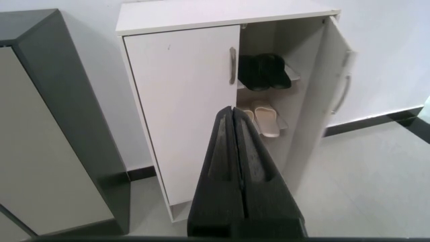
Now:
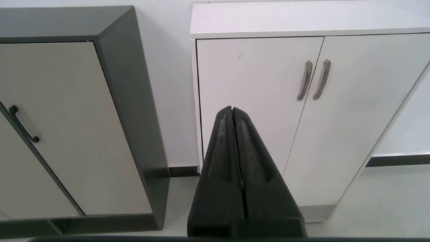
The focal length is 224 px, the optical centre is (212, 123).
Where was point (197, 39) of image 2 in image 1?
[124, 36]
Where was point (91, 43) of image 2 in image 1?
[9, 48]
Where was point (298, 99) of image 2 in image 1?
[230, 83]
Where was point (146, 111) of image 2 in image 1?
[91, 116]
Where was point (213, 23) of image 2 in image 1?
[140, 20]
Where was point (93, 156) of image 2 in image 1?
[36, 169]
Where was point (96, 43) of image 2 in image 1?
[15, 47]
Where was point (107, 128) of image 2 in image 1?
[46, 136]
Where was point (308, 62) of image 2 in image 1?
[231, 49]
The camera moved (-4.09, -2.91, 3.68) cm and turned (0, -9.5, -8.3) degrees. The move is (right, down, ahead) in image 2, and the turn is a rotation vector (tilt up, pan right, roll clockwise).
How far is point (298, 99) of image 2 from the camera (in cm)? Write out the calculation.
In image 1: (230, 83)
Lens distortion: small
Corrected for the turn = (230, 83) rotated by (0, 9.5, 8.3) degrees = (274, 88)
Disparity in x = 274 − 298 = -24 px
Pixels from centre = 274 − 212 = 62 px
Depth = (focal length × move right − pixels from centre × move ahead) ÷ disparity = (224 × (-4.09) − 62 × 3.68) ÷ (-24) = (-916.16 − 228.16) ÷ (-24) = -1144.32 ÷ (-24) = 47.7 cm
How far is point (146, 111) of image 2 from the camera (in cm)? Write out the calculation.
In image 1: (91, 116)
Lens distortion: small
Corrected for the turn = (91, 116) rotated by (0, 9.5, 8.3) degrees = (137, 103)
Disparity in x = 137 − 146 = -9 px, too small to triangulate
Depth ≈ 67.0 cm
